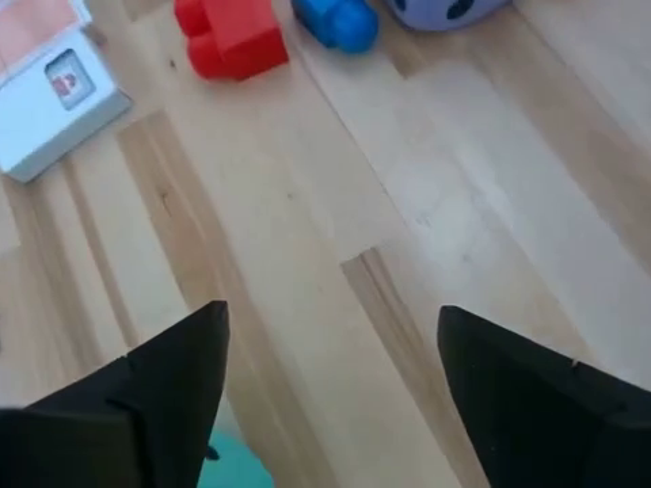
**Camera distance of pixel <568, 222>? In cm, please. Roughly is fine. Don't use digits.**
Twenty-four centimetres

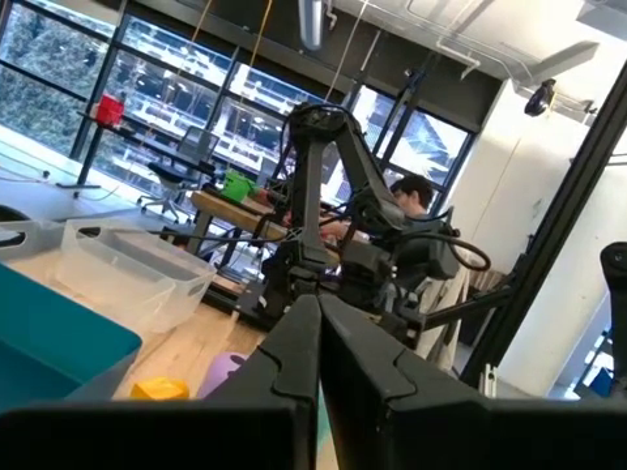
**Camera distance of pixel <294, 30>? In cm, please. Roughly is fine. Don't use digits.**
Four hundred thirteen centimetres

